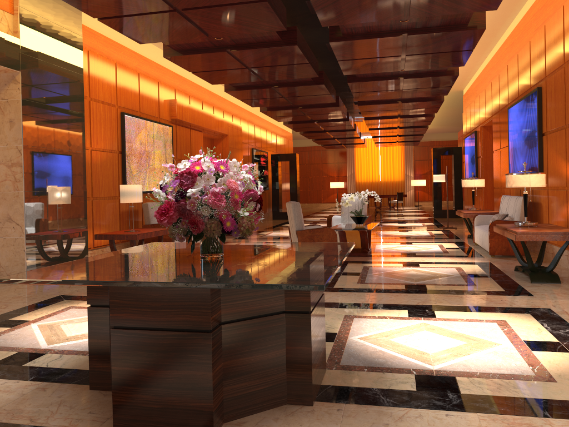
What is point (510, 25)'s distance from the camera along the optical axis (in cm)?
935

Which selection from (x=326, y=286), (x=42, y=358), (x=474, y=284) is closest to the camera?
(x=326, y=286)

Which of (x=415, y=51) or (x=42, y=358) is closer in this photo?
(x=42, y=358)

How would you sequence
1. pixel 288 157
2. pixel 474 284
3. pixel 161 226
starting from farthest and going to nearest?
pixel 288 157 > pixel 161 226 > pixel 474 284

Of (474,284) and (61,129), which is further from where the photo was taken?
(61,129)

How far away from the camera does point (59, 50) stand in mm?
7103

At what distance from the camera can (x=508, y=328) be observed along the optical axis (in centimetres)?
390

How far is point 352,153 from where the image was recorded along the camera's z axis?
96.5 feet

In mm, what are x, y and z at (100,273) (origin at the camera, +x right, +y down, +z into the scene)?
(-913, 395, 2447)

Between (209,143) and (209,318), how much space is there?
12.0 m

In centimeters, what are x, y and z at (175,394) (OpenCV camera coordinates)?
(-51, 94, 232)

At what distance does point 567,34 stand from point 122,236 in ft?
21.7

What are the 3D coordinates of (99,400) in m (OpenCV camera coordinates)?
(-1.02, 1.14, 2.72)

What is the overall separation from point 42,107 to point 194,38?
2.29 metres

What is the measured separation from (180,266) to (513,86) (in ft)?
27.5

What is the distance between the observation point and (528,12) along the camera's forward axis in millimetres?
8093

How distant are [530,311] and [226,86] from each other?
7872 mm

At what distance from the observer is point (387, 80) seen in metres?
9.88

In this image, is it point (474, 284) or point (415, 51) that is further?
point (415, 51)

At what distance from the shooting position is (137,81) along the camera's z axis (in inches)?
369

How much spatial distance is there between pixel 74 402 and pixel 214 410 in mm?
935

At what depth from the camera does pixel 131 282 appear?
86.6 inches

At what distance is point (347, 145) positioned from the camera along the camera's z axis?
81.0 ft
